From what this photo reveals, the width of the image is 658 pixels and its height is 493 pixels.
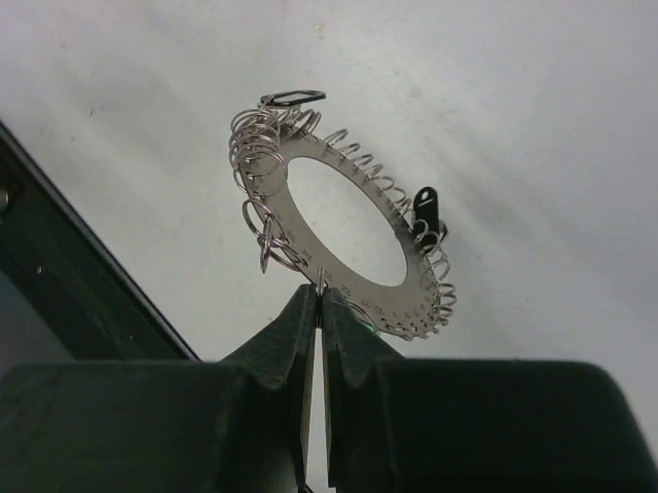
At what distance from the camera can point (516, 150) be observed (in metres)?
0.342

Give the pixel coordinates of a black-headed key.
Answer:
(426, 205)

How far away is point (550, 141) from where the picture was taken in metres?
0.333

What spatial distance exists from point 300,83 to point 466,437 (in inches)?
15.61

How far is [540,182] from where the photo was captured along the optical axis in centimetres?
34.0

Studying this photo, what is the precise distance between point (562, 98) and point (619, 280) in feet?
0.520

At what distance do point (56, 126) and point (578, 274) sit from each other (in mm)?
584

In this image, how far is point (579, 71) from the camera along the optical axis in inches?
12.56

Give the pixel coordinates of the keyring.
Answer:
[339,244]

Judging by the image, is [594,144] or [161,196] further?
[161,196]

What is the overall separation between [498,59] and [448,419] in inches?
14.66

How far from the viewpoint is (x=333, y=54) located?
374mm

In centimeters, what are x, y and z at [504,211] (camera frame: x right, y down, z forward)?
(15.5, -3.0, 35.2)

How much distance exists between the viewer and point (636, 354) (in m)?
0.339

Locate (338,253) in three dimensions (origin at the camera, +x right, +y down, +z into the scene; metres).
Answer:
(0.012, 0.008, 0.402)

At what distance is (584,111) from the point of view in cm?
32.2

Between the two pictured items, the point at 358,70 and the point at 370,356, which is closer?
the point at 370,356

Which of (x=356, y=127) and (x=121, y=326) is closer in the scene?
(x=356, y=127)

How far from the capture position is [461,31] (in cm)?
33.9
